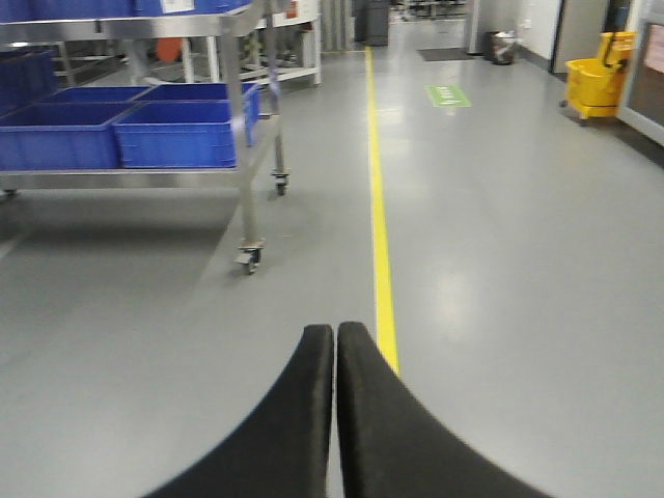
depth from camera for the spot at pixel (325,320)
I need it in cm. 168.1cm.
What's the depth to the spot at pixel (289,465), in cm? 6.5cm.
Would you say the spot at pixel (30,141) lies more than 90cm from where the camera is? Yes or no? Yes.
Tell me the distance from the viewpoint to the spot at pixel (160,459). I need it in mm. 1226mm.
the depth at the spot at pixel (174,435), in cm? 128.7cm.
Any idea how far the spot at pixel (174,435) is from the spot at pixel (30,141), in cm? 122.8cm.
